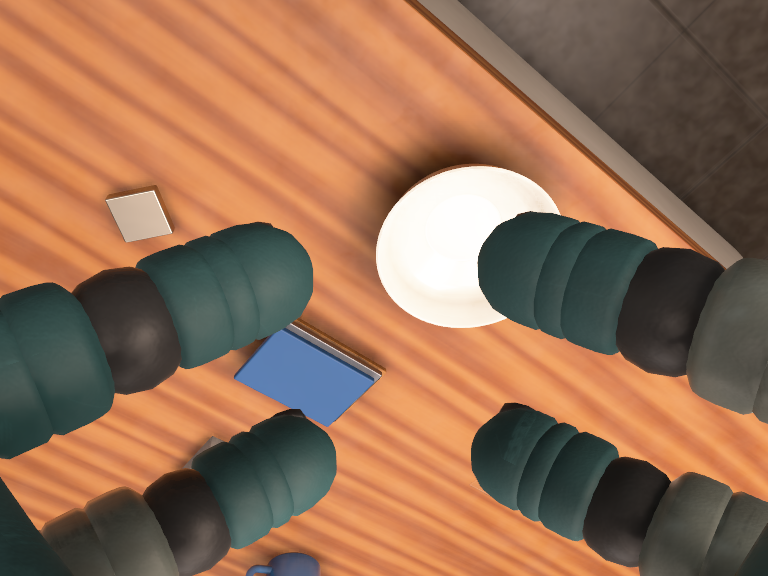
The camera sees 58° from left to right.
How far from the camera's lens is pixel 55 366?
0.07 metres

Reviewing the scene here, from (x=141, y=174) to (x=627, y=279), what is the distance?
0.64 m

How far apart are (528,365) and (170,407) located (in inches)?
16.94

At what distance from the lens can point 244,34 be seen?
0.58 metres

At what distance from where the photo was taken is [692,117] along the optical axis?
1.60 m

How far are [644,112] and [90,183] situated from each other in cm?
132.0

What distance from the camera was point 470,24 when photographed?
1253 mm

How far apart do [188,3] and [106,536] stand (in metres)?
0.56

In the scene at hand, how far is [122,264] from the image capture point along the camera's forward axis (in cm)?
70.8

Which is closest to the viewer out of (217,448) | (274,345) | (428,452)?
(217,448)

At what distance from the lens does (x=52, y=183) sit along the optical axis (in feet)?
2.15

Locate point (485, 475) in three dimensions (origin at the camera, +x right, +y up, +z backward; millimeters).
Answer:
(16, -30, -112)

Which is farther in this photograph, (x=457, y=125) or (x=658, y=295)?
(x=457, y=125)

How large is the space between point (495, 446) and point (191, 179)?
0.60 m

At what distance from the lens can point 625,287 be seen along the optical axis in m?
0.08

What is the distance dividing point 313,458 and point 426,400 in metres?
0.74

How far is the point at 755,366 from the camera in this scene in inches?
2.89

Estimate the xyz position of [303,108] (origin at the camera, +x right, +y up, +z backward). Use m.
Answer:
(-0.073, 0.163, -0.623)

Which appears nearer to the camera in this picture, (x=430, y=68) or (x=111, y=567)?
(x=111, y=567)

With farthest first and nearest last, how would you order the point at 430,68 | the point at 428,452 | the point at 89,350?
the point at 428,452 > the point at 430,68 > the point at 89,350

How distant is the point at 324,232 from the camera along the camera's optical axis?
69.8 centimetres

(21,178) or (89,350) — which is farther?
(21,178)

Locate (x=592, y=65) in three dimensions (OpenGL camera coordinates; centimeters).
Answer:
(46.1, 49.2, -152.2)
